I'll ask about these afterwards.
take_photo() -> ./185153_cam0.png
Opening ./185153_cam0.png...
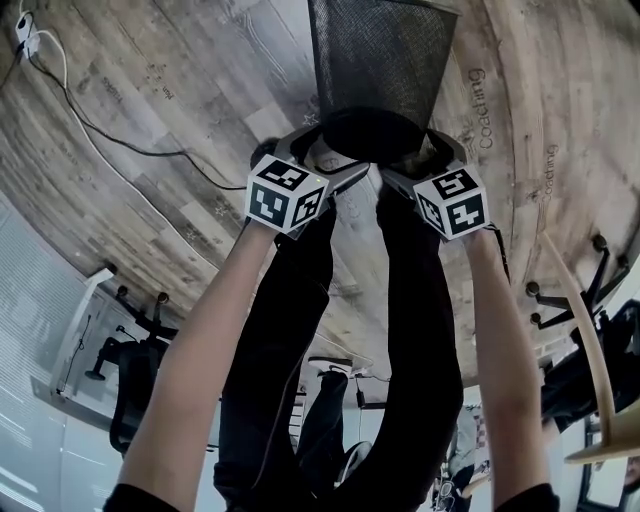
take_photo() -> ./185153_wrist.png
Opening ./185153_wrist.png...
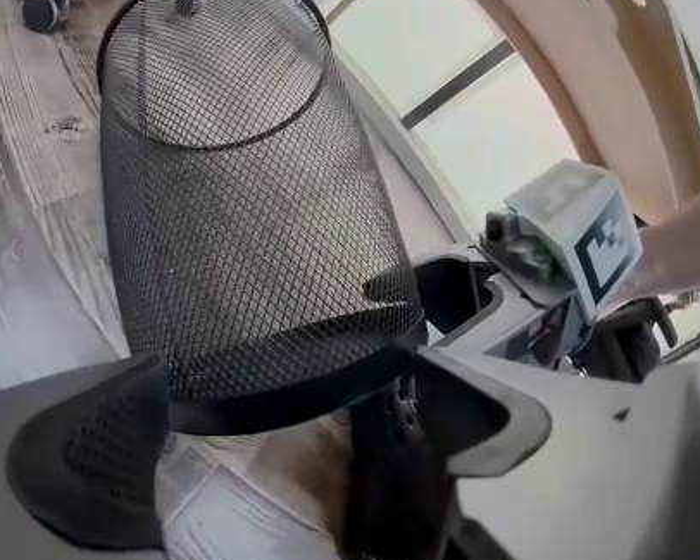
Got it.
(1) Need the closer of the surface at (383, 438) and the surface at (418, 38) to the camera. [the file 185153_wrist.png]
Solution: The surface at (383, 438) is closer.
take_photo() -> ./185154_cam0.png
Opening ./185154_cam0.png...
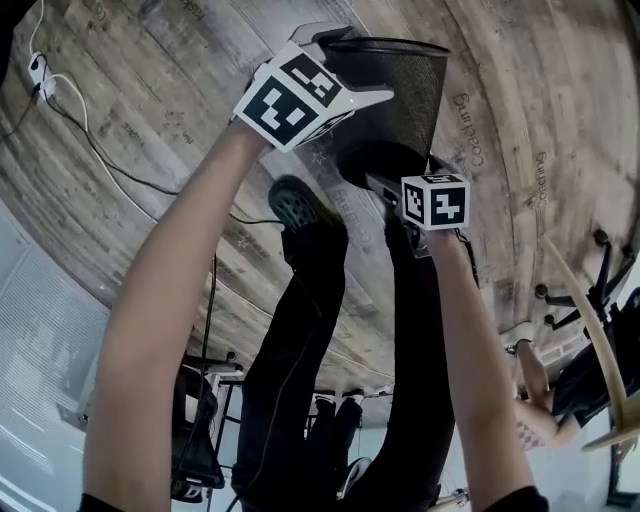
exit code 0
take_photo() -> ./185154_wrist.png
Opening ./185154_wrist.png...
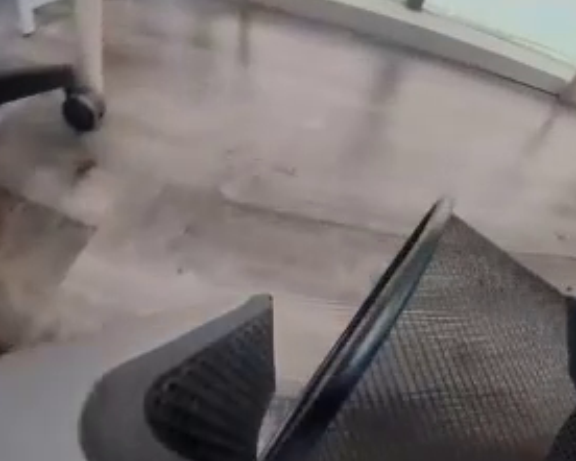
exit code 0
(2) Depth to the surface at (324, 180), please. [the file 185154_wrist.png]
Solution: Its depth is about 48.0 cm.
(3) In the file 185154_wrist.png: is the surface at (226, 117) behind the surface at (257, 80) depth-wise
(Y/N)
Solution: N
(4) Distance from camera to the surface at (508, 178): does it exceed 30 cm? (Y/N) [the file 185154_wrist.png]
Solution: Y
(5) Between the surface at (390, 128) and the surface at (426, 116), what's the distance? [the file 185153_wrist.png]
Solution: Roughly 34.3 cm.
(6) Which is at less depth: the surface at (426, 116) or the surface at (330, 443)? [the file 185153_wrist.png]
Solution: That's the surface at (330, 443).
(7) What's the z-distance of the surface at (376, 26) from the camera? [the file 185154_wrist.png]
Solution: About 87.0 cm from the camera.
